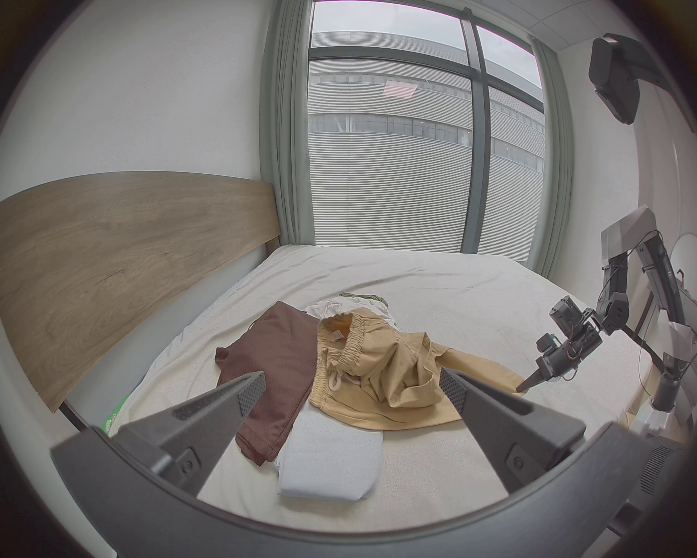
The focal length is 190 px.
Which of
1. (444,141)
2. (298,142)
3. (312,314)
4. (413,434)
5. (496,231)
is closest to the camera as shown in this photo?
(413,434)

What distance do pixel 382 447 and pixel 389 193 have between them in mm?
1514

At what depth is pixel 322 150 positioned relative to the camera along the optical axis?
127.4 cm

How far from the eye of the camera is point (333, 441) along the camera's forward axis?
23.3 centimetres

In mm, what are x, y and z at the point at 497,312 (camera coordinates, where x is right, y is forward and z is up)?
(582, 600, -133)

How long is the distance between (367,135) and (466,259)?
1189 millimetres

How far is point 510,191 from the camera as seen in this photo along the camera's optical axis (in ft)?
4.031

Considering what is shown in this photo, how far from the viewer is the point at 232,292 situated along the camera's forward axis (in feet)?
2.259

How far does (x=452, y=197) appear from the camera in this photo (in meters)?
1.385

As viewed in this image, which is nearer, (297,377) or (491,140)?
(297,377)

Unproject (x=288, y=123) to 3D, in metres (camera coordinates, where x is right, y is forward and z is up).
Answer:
(-0.402, 1.026, 1.054)

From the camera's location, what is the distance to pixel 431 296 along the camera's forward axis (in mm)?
717

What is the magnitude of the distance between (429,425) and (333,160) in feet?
5.191

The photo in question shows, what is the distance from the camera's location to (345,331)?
0.374 m

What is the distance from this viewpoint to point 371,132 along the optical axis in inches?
47.71

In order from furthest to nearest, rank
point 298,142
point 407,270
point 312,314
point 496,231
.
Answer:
point 496,231 > point 298,142 > point 407,270 > point 312,314

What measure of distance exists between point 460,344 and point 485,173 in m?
1.462

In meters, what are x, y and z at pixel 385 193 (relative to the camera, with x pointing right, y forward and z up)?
(0.301, 1.389, 0.665)

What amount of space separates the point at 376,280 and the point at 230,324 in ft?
1.971

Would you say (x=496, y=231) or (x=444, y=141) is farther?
(x=496, y=231)

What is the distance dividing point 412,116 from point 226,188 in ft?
4.681

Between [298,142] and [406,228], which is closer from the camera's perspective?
[298,142]

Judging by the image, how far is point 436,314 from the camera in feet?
1.994
